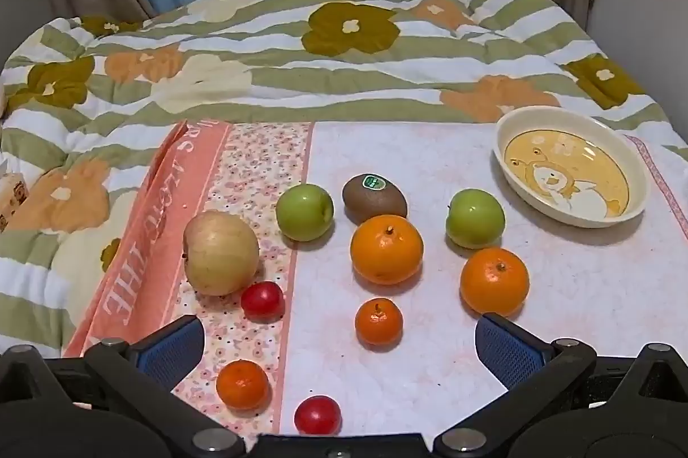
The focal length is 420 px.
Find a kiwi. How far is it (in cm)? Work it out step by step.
Position in the image: (374, 198)
Edge pixels: (343, 202), (402, 192)
Size in pixels = √((402 − 343)² + (202 − 192)²) = 60 px
True size ≈ 5.7 cm
Depth = focal length × true size ÷ size in pixels = 420 × 5.7 ÷ 60 = 39.9 cm
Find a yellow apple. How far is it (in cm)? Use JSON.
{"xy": [221, 252], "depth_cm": 32.6}
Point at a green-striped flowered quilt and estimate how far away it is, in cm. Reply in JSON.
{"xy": [289, 67], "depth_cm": 98.3}
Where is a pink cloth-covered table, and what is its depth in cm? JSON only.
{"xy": [572, 282], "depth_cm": 35.3}
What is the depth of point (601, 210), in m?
0.403
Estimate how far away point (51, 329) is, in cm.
57.7
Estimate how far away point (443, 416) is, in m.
0.285
